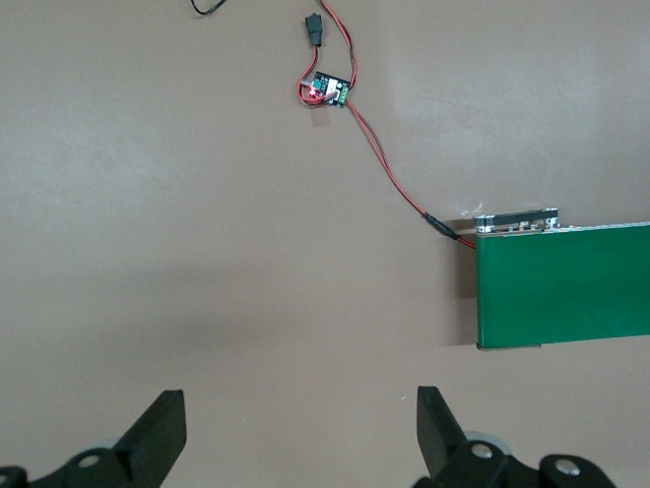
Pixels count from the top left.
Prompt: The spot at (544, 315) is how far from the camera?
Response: 0.51 m

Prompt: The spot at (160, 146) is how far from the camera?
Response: 0.55 m

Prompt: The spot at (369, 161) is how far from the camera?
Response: 0.55 m

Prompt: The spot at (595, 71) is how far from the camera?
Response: 0.53 m

